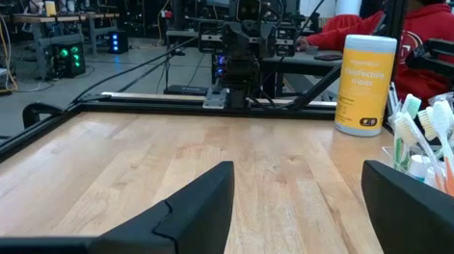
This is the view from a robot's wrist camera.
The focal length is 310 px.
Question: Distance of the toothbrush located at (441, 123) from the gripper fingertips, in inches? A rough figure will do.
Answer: 10 in.

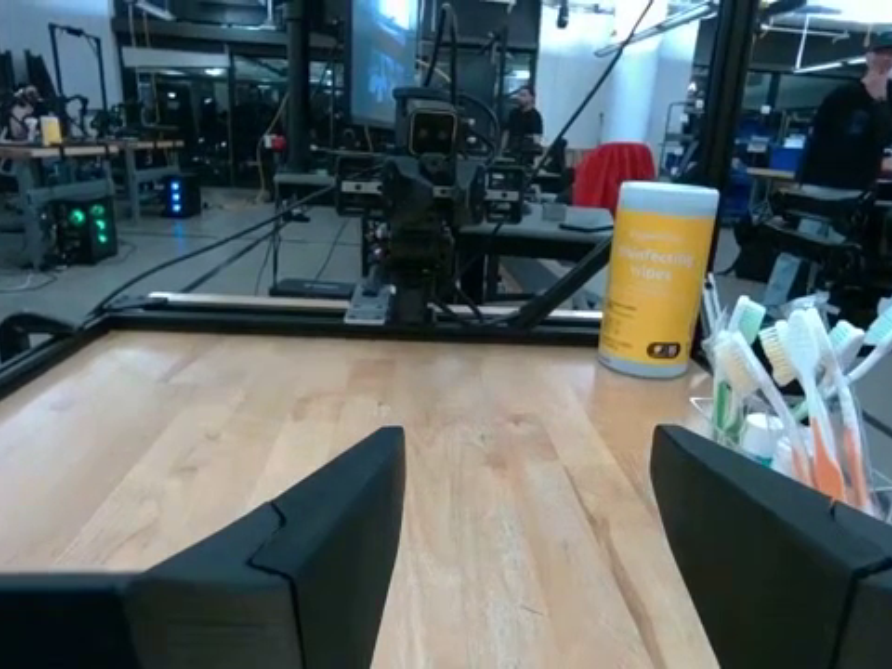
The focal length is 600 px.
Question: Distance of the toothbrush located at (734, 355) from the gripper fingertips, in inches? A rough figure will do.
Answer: 10 in.

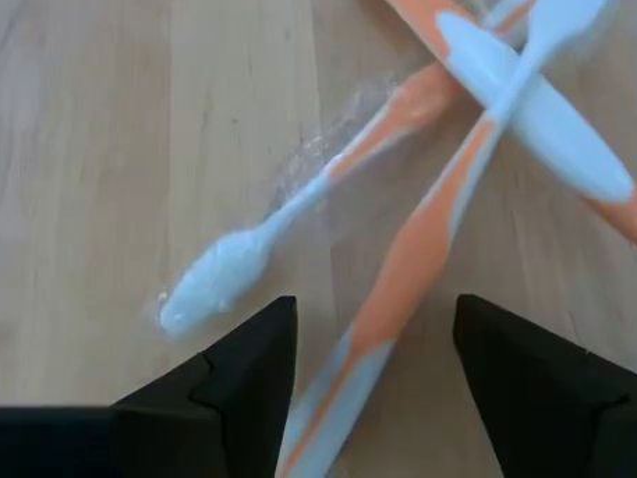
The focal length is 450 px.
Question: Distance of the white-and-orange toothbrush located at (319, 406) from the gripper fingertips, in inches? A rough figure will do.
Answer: 1 in.

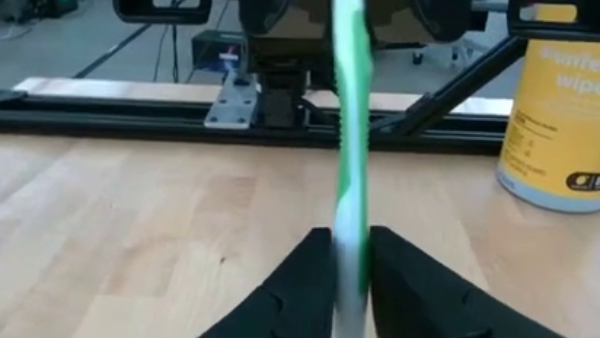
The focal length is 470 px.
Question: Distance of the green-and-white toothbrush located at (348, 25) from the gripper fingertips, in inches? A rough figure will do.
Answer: 2 in.

